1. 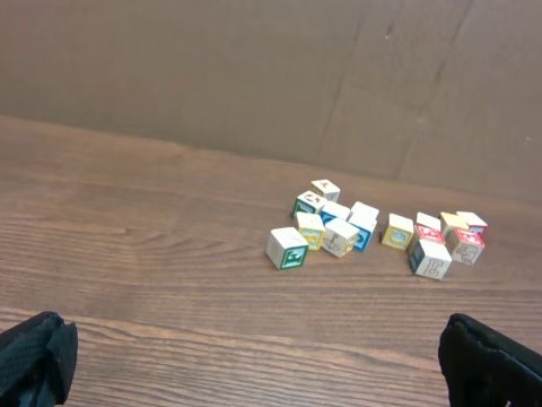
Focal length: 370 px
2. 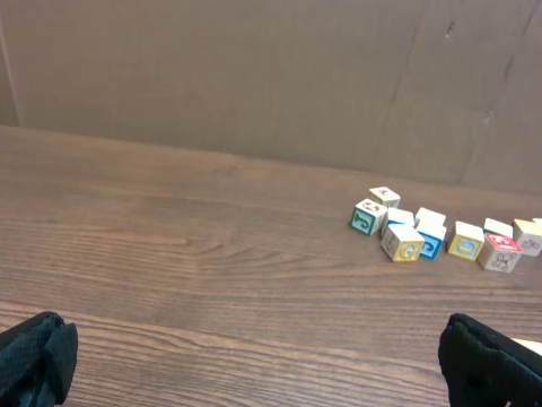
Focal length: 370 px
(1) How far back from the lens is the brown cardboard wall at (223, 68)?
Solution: approximately 22.5 in
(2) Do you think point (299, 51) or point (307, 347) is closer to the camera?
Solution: point (307, 347)
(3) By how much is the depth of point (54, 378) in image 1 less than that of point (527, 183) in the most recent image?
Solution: 21.5 in
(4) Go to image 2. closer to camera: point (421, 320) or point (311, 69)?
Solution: point (421, 320)
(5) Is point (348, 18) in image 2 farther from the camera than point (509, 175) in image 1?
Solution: no
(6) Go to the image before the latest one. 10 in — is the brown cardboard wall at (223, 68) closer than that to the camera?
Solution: no
